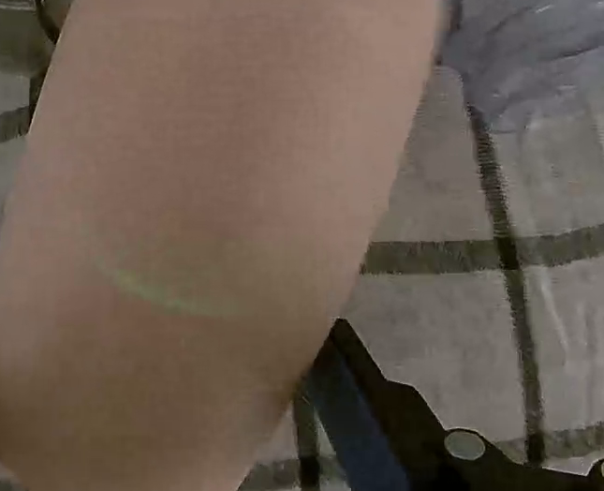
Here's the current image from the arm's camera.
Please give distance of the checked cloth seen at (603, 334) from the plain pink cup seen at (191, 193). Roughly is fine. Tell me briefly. About 0.12m apart.
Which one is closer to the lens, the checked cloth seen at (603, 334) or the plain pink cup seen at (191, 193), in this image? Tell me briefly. Going with the plain pink cup.
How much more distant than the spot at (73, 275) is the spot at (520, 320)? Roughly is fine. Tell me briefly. It's 0.06m farther away.
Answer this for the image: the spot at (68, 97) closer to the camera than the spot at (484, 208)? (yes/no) Yes
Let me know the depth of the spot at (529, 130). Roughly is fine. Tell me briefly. 0.14m from the camera.
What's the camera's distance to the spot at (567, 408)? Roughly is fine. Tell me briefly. The camera is 0.14m from the spot at (567, 408).
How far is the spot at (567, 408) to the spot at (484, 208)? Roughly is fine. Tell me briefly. Somewhere around 0.06m.
